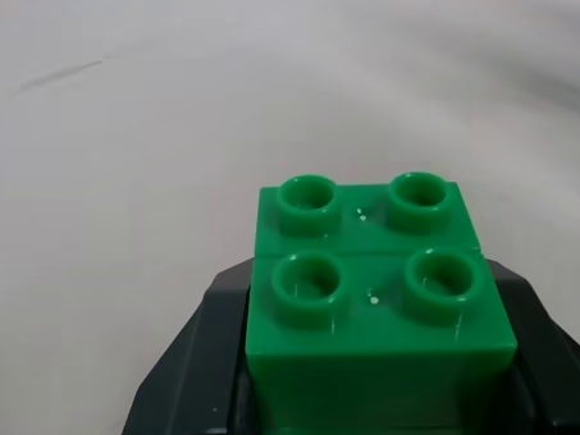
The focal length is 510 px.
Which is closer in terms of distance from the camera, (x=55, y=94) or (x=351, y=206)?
(x=351, y=206)

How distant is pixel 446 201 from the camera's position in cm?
7.6

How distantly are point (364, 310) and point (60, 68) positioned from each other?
0.253 m

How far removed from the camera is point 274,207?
82mm

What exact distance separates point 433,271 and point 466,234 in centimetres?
1.1

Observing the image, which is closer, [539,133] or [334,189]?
[334,189]

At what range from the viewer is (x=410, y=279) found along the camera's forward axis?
6.5 centimetres

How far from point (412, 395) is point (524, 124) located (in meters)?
0.197

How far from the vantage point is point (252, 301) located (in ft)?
0.224

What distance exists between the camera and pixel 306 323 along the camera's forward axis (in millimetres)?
63

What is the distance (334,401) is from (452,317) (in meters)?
0.020

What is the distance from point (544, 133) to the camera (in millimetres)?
223

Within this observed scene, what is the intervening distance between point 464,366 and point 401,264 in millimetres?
17

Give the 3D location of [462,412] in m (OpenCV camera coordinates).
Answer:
(0.024, 0.028, 0.069)

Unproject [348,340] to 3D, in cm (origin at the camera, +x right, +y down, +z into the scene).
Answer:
(0.7, 1.5, 6.2)

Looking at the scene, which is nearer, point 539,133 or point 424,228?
point 424,228

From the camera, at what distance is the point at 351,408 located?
69 millimetres

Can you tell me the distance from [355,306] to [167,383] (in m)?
0.026

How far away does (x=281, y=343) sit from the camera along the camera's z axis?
63 mm

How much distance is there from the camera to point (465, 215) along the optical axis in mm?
79

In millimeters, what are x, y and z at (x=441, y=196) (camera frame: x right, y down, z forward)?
(24, -3, 79)
